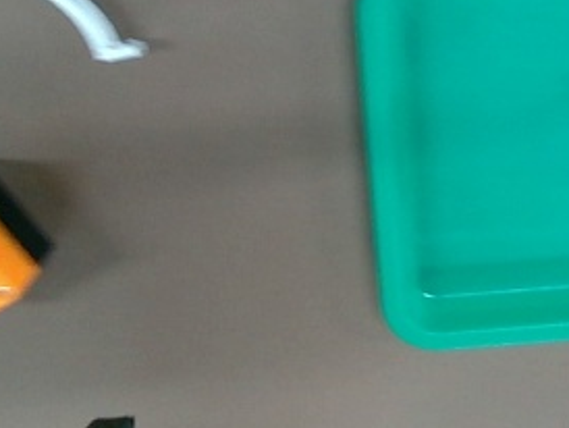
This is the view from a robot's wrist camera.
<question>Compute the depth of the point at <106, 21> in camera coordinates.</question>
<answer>Roughly 0.498 m.</answer>
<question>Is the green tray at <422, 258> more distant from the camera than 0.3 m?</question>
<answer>Yep.</answer>
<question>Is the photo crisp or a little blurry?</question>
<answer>It is a little blurry, with soft edges on the objects.</answer>
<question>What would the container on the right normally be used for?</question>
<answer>It would normally be used for holding or carrying small items.</answer>
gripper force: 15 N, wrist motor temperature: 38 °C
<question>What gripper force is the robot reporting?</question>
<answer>15 N</answer>
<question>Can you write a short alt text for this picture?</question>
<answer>A top-down view of a plain grey-brown surface with a green tray and parts of a few other objects at the edges.</answer>
